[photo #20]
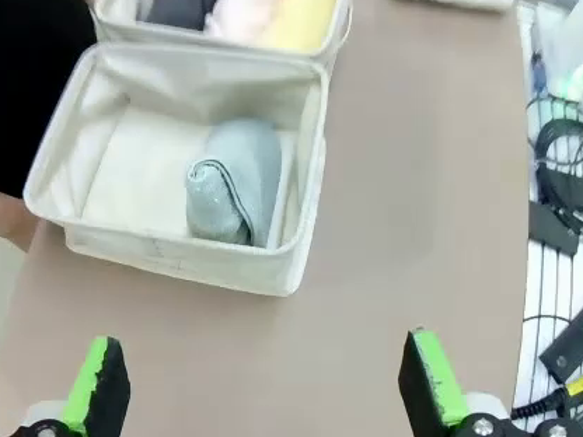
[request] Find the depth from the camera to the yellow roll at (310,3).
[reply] around 0.596 m
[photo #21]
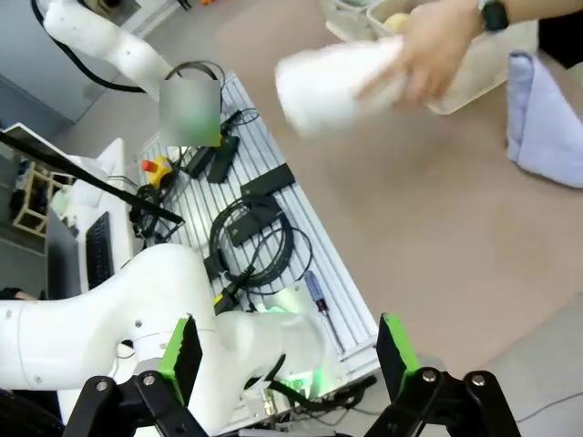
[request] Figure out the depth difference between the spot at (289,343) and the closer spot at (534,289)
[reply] around 0.153 m
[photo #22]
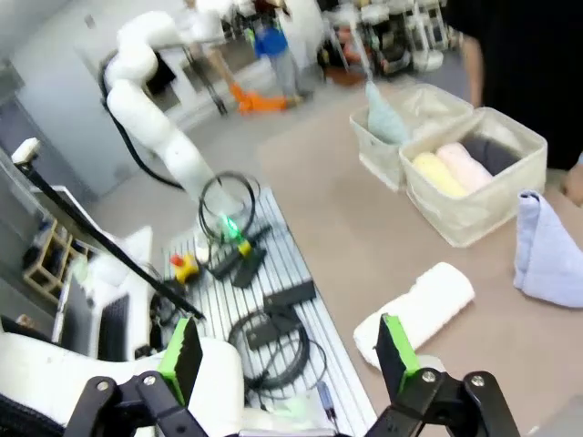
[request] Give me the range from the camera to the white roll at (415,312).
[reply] around 0.500 m
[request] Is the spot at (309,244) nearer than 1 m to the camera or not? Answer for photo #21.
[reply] yes
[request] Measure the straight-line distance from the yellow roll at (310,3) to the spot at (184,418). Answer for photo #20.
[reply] around 0.509 m
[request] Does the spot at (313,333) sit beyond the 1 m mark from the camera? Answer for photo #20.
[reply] no
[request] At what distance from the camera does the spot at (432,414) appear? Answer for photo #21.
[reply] around 0.091 m
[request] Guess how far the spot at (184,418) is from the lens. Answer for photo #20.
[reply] around 0.502 m
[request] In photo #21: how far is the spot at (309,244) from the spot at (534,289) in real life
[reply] around 0.473 m
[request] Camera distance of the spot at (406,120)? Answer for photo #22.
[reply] around 0.903 m
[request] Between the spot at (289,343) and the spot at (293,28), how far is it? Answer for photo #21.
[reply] around 0.793 m
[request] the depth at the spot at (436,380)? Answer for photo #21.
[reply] around 0.095 m
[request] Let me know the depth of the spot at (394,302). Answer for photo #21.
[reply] around 0.477 m
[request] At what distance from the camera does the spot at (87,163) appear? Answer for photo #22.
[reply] around 3.719 m
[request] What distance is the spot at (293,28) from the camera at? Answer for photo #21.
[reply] around 0.806 m
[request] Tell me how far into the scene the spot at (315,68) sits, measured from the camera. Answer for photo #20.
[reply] around 0.512 m
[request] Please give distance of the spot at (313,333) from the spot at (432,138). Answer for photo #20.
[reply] around 0.296 m
